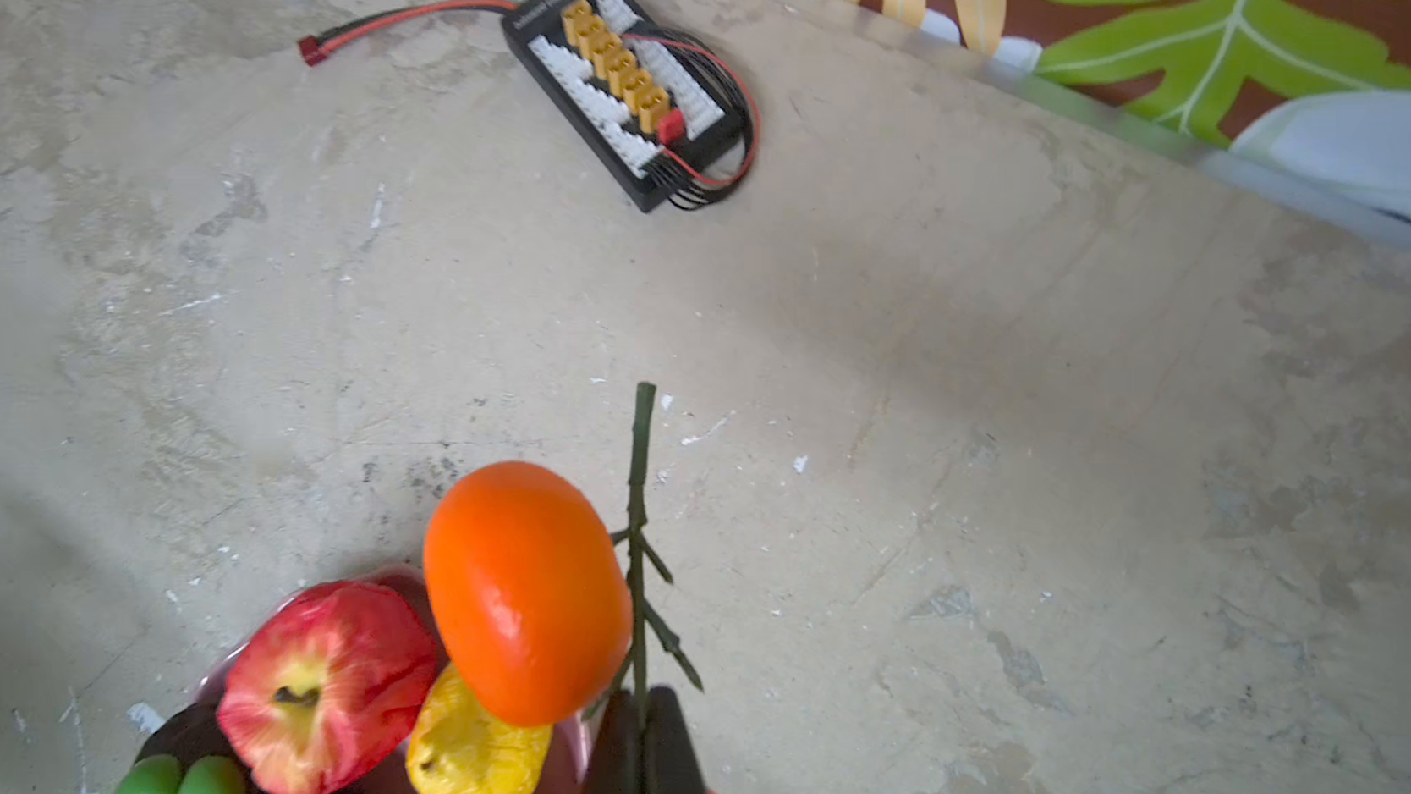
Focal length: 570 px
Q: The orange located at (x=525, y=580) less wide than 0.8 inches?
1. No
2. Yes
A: 1.
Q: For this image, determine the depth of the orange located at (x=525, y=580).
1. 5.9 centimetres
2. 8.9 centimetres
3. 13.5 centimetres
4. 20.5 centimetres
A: 2.
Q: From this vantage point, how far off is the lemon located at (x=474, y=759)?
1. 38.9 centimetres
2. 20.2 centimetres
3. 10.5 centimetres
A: 2.
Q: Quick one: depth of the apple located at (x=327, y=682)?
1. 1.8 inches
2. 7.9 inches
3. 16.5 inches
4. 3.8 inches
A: 2.
